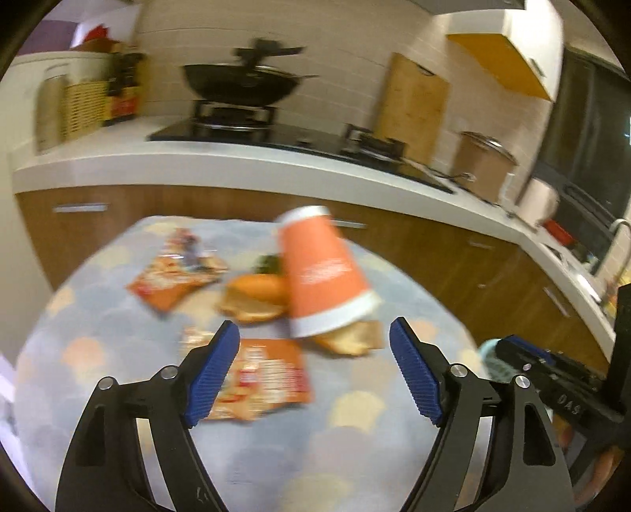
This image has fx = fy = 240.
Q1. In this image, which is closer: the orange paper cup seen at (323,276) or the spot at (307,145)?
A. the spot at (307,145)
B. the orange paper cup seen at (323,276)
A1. B

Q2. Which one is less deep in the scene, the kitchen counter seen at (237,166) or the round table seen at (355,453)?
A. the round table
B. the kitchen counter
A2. A

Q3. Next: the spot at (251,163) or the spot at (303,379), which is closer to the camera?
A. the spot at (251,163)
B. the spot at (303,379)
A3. B

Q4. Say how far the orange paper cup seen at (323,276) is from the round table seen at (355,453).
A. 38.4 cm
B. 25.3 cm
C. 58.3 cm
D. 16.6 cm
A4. D

